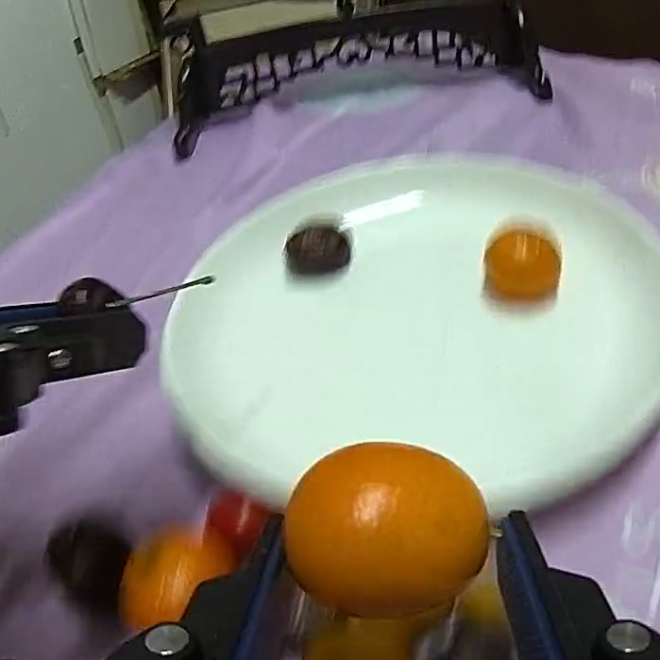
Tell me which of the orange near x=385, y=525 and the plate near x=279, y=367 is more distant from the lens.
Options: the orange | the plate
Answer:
the plate
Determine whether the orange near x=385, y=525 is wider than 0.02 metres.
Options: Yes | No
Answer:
Yes
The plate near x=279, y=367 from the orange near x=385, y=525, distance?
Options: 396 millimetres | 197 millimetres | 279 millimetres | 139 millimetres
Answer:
197 millimetres
